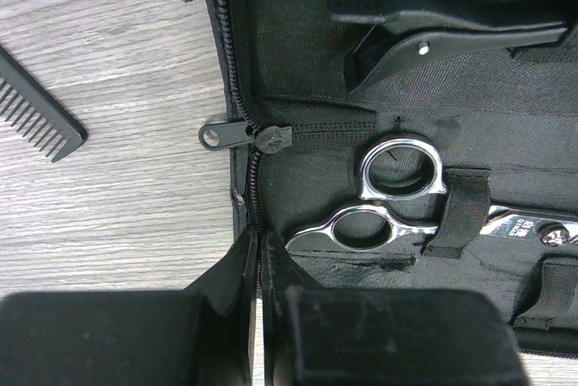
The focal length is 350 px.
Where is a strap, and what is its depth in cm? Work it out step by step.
Position in the image: (466, 211)
Edge pixels: (445, 209), (485, 221)
Apparent span = √((485 − 445)² + (221 − 209)²) = 42 px
Real span ≈ 1.6 cm
Depth = focal length × real span ÷ apparent span = 350 × 1.6 ÷ 42 = 13.3 cm
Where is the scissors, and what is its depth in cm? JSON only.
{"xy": [555, 228], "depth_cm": 13.3}
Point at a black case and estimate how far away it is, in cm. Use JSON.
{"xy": [503, 104], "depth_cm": 11.4}
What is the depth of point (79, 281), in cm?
19.0
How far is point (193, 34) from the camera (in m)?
0.113
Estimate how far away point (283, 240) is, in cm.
15.4
